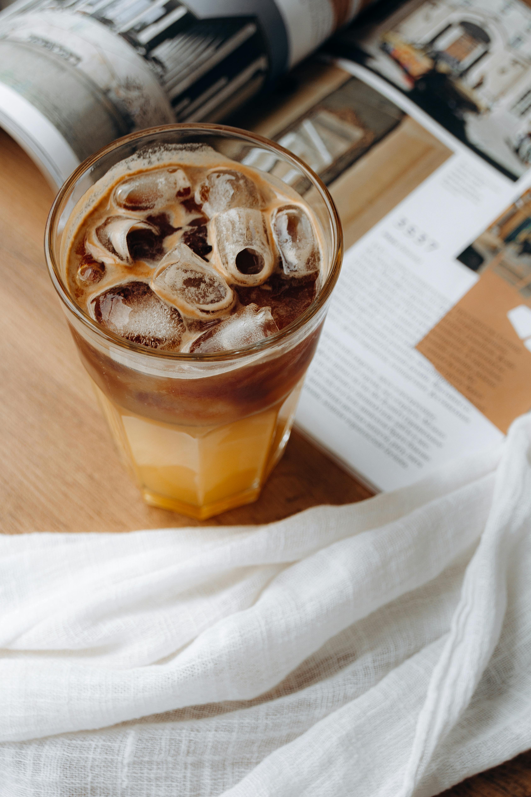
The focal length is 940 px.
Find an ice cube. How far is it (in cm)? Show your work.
Location: (139, 315)
Endpoints: (96, 296), (181, 335)
Span in pixels = sqrt((181 - 96)^2 + (335 - 296)^2) = 94 px
Real span ≈ 2.9 cm
Depth = focal length * real span / span in pixels = 940 * 2.9 / 94 = 29.0 cm
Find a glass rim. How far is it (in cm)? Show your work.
Location: (185, 354)
Endpoints: (44, 244), (341, 251)
Span in pixels = sqrt((341 - 44)^2 + (251 - 244)^2) = 297 px
Real span ≈ 8.9 cm
Depth = focal length * real span / span in pixels = 940 * 8.9 / 297 = 28.2 cm
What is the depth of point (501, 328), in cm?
40.0
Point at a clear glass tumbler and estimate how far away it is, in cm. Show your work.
Location: (198, 395)
Endpoints: (198, 516), (201, 124)
Span in pixels = sqrt((201 - 198)^2 + (516 - 124)^2) = 392 px
Real span ≈ 12.8 cm
Depth = focal length * real span / span in pixels = 940 * 12.8 / 392 = 30.7 cm
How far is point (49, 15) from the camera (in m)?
0.411
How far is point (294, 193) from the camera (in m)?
0.321
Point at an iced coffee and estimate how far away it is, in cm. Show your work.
Location: (193, 318)
Endpoints: (181, 146), (209, 512)
Span in pixels = sqrt((209 - 181)^2 + (512 - 146)^2) = 367 px
Real span ≈ 11.7 cm
Depth = focal length * real span / span in pixels = 940 * 11.7 / 367 = 30.0 cm
